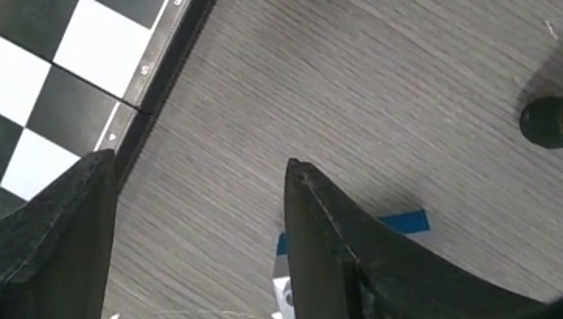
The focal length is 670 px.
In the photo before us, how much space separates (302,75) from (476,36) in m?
0.070

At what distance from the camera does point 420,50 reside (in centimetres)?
27.5

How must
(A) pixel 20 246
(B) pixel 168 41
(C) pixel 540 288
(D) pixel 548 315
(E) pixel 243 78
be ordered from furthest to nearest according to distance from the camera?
(C) pixel 540 288
(E) pixel 243 78
(B) pixel 168 41
(A) pixel 20 246
(D) pixel 548 315

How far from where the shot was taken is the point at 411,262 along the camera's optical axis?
0.299 feet

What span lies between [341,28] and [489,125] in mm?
72

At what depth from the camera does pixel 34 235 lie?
0.095 metres

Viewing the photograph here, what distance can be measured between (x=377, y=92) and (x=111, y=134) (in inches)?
4.43

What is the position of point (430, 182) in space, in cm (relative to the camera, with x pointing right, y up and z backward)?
(6.1, -0.9, -29.3)

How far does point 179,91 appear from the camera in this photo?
28.8cm

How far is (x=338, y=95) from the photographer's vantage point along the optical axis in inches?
11.16

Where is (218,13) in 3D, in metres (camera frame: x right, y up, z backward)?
(-0.027, 0.061, -0.275)

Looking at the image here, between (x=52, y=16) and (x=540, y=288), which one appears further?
(x=540, y=288)

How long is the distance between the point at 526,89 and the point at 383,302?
0.226 meters

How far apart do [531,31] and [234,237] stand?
151 millimetres

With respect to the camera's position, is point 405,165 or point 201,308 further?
point 201,308

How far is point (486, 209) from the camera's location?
29.6 cm

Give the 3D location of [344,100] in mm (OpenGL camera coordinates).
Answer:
(25, 25, -284)

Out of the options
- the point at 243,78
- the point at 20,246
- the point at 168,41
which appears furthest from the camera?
the point at 243,78

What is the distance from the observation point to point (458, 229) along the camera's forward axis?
300 millimetres

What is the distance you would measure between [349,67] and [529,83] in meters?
0.071

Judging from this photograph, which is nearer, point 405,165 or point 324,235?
point 324,235

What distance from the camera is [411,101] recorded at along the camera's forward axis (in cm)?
28.2

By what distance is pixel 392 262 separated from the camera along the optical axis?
0.091 meters
